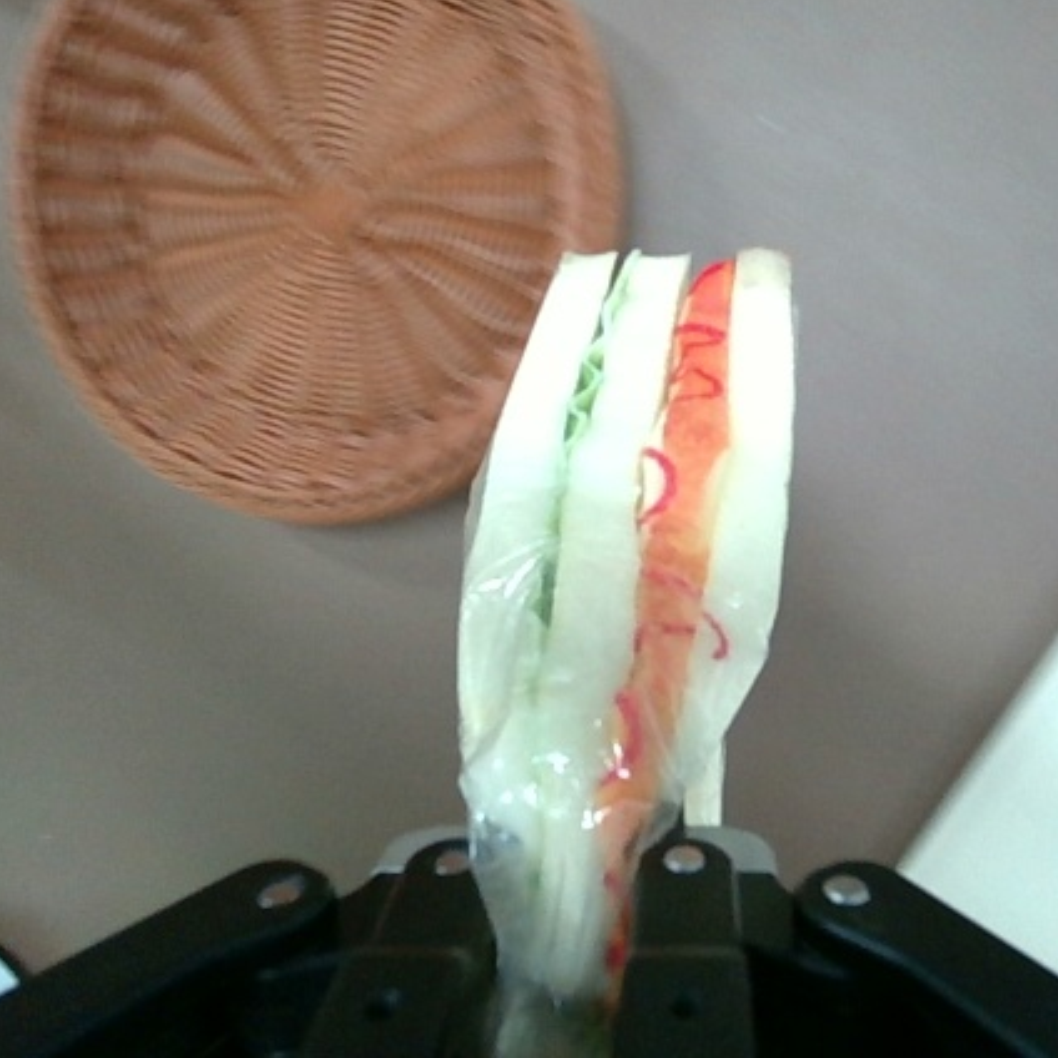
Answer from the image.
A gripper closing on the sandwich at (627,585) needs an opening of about 4.7 cm.
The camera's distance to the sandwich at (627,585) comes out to 14.6 cm.
